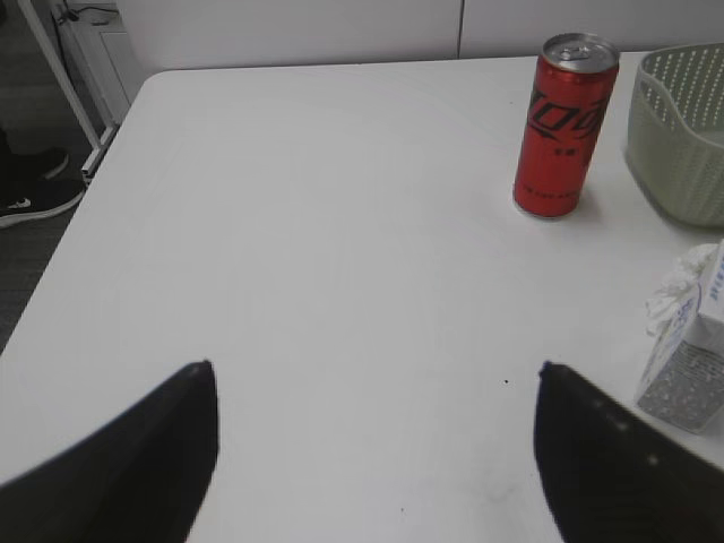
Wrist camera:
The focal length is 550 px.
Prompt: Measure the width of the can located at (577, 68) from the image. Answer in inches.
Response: 2in

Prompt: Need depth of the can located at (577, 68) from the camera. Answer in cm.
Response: 41cm

